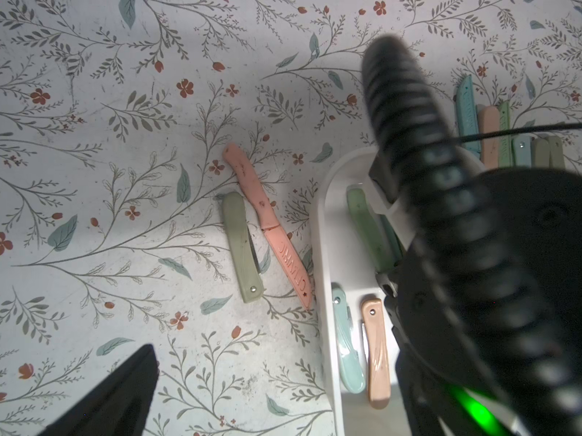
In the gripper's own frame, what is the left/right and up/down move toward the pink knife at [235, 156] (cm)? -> left 3.8, up 3.0
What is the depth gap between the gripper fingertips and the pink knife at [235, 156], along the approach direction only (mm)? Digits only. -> 173
